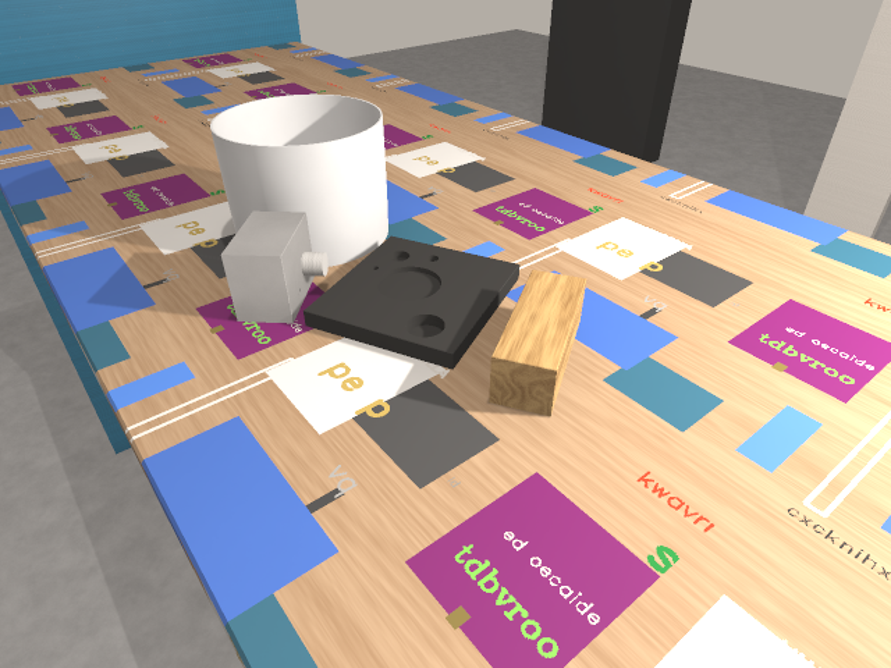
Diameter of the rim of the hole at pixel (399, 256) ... 19 mm
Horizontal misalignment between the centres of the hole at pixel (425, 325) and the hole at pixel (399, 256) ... 110 mm
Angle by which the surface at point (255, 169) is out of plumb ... 0 degrees
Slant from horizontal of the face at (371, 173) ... 90 degrees
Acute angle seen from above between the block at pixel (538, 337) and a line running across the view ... 71 degrees
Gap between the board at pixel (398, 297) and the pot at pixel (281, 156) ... 14 mm
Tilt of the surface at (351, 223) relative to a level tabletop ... 89 degrees
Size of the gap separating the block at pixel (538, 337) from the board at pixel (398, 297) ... 25 mm
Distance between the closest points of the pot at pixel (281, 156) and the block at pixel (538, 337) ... 171 mm
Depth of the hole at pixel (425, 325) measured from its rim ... 10 mm
